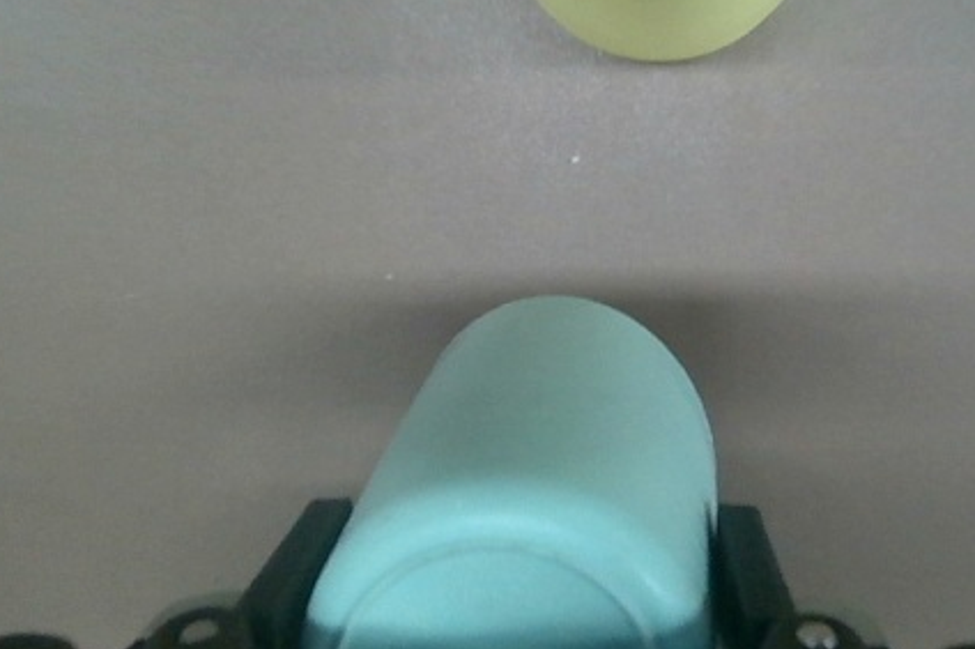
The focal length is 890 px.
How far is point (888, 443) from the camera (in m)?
0.222
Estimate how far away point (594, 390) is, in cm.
15.9
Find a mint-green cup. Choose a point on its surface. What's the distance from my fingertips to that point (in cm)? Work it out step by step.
Where the fingertips would meet: at (540, 548), depth ≈ 16.4 cm
Mint-green cup: at (509, 613), depth ≈ 11.6 cm
Ahead = object depth - fingertip depth = 11.6 - 16.4 = -4.8 cm
Right of the fingertips ≈ -0.1 cm
Down from the fingertips ≈ -0.9 cm
Total distance = sqrt(ahead^2 + right^2 + down^2) = sqrt((-4.8)^2 + (-0.1)^2 + (-0.9)^2) = 4.9 cm
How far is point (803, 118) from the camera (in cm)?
21.9
